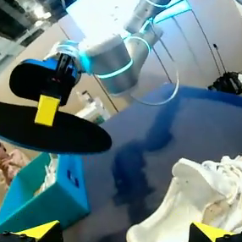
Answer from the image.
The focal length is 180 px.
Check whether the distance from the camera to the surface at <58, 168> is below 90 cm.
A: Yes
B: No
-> A
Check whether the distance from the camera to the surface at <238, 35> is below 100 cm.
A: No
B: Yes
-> A
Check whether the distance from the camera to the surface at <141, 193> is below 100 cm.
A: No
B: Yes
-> B
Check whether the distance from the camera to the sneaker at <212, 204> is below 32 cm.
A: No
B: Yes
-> B
